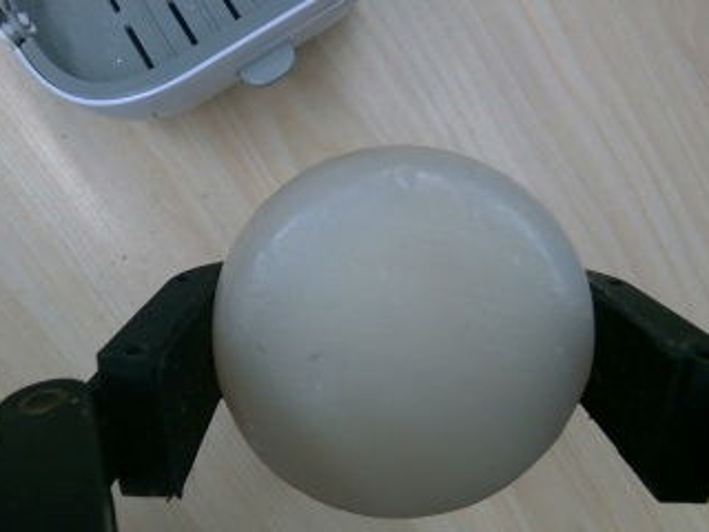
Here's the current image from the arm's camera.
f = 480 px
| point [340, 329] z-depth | 7.7cm |
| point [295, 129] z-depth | 20.2cm |
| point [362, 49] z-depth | 20.2cm |
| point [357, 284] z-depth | 7.5cm |
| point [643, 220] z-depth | 22.6cm |
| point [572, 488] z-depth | 23.6cm |
